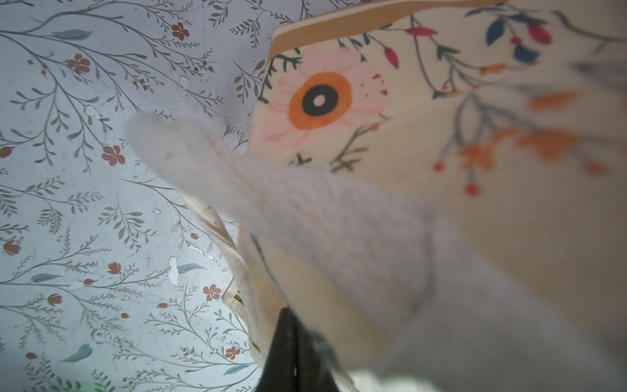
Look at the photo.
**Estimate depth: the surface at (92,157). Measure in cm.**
20.2 centimetres.

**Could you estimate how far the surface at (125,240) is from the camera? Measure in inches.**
8.6 inches.

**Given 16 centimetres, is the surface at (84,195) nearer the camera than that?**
No.

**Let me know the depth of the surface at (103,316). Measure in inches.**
8.7 inches.

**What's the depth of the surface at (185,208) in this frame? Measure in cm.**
22.6 centimetres.

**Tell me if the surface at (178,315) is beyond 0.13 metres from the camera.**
Yes.

